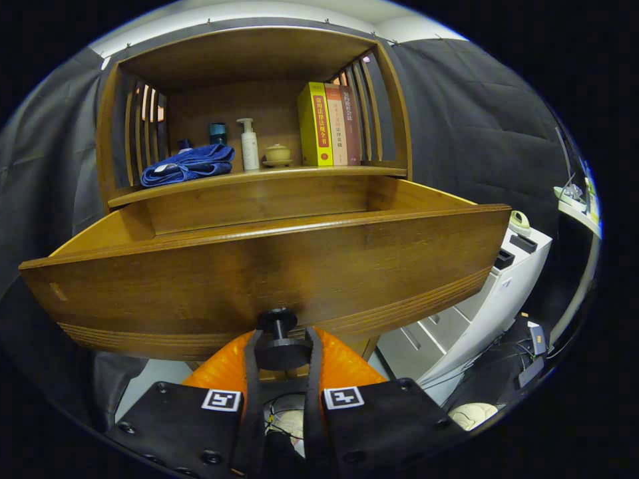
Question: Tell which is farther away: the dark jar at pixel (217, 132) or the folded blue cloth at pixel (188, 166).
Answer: the dark jar

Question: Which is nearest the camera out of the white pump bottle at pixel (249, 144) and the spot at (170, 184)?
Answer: the spot at (170, 184)

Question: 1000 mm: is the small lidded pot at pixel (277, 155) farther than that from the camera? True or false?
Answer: false

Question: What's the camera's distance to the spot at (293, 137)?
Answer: approx. 64.0 cm

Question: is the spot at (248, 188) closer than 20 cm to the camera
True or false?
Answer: false

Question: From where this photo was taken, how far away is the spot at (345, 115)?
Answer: approx. 49.3 cm

